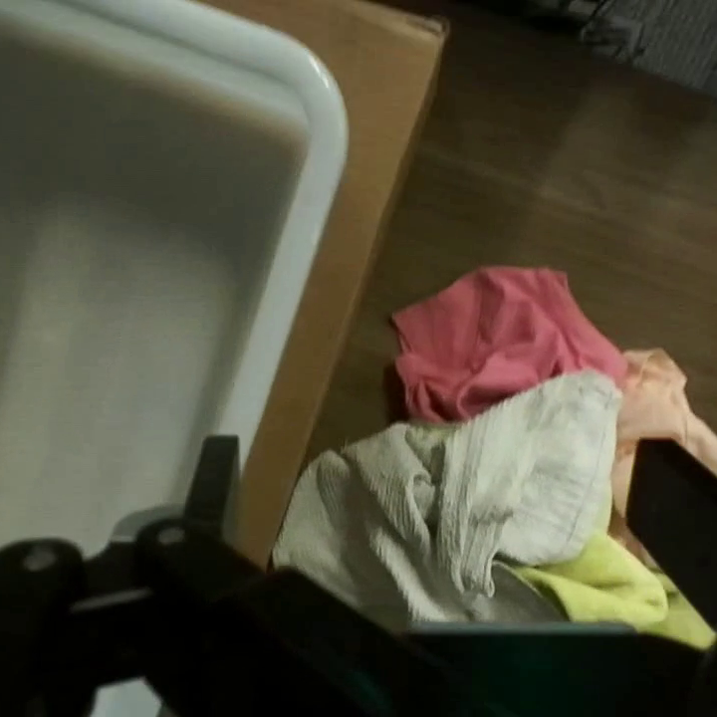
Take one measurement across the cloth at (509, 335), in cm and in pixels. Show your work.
Physical size ≈ 15.9 cm
Endpoints: (395, 361), (586, 318)
Size in the image = √((586 − 395)² + (361 − 318)²) = 196 px
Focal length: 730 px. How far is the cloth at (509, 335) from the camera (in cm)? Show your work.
Depth = focal length × physical size ÷ size in the image = 730 × 15.9 ÷ 196 = 59.2 cm
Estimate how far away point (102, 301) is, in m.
0.404
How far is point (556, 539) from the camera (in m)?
0.559
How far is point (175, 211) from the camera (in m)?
0.373
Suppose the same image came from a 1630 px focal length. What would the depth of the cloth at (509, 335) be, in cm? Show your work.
Depth = focal length × physical size ÷ size in the image = 1630 × 15.9 ÷ 196 = 132.2 cm
